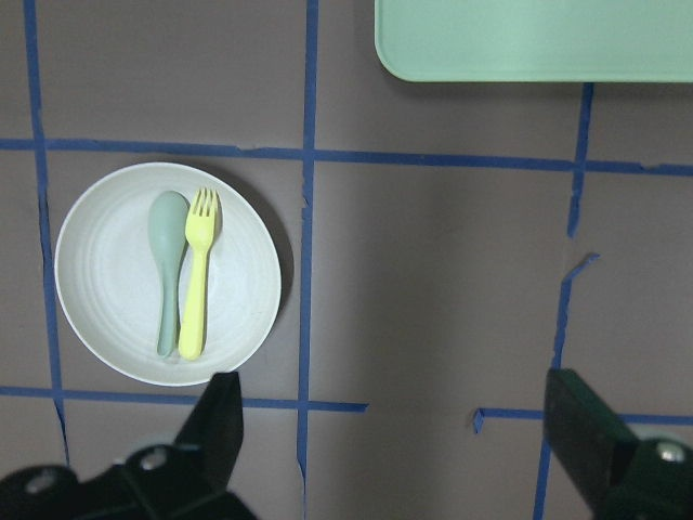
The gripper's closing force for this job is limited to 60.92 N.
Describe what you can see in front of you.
I'm looking down at a brownish-grey surface marked with a grid of blue tape, with my dark gripper fingers at the bottom of the view. On the left is a white plate holding a pale green spoon and a pale yellow fork. Part of a light green, tray-like object shows at the top right.
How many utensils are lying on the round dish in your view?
There are two utensils on the dish.
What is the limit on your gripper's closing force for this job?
My gripper's closing force is limited to 60.92 N.
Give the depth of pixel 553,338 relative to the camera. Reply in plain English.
Maybe 0.474 m.
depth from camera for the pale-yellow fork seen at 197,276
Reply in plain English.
That's 0.453 m.
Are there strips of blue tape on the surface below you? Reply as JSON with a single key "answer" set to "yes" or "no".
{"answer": "yes"}
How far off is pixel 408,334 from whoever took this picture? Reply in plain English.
About 0.474 m from the camera.
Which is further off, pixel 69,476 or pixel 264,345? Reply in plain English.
Pixel 264,345 is further away.
